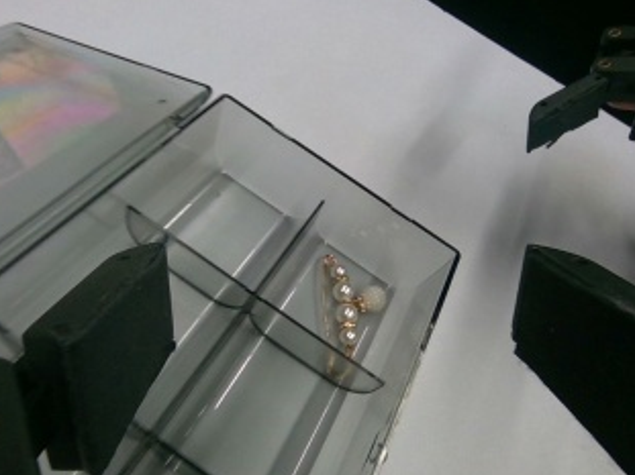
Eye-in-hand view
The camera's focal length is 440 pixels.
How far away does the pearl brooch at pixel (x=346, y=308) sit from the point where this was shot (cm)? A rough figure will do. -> 21 centimeters.
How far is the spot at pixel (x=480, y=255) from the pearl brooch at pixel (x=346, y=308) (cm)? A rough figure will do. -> 10 centimeters.
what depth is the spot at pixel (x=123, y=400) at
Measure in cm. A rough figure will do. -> 7 centimeters.
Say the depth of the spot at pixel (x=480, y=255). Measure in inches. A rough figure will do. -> 10 inches.
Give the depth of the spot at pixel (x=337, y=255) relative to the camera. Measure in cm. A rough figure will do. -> 22 centimeters.
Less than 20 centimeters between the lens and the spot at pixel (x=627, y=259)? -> No.
